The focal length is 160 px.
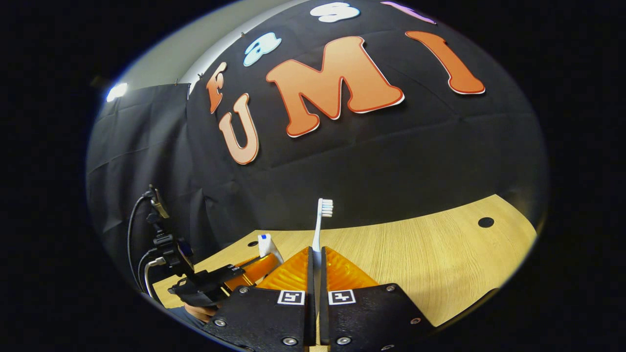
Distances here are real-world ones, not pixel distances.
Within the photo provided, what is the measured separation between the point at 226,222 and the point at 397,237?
90.1 centimetres

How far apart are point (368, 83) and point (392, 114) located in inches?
4.18

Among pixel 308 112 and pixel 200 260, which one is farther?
pixel 200 260

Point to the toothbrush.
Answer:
(320, 222)

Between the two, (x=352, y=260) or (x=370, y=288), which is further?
(x=352, y=260)

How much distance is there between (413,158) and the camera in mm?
339

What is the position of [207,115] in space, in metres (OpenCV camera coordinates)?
(-0.605, -0.410, 0.650)

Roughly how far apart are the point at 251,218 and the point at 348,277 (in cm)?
76.6

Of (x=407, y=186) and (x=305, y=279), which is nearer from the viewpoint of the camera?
(x=305, y=279)

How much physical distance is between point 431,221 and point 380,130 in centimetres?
32.6

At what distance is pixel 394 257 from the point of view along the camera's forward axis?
0.931 feet

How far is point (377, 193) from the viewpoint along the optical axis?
422 millimetres

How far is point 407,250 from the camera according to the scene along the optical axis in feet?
0.956

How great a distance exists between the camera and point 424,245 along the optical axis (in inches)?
10.88

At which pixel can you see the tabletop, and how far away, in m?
[430,264], 0.209 m

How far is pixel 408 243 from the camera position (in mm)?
315

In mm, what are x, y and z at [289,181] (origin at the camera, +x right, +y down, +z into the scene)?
(-91, 4, 544)

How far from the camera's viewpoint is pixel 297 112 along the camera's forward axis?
42.2 centimetres

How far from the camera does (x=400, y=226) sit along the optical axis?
1.330 ft
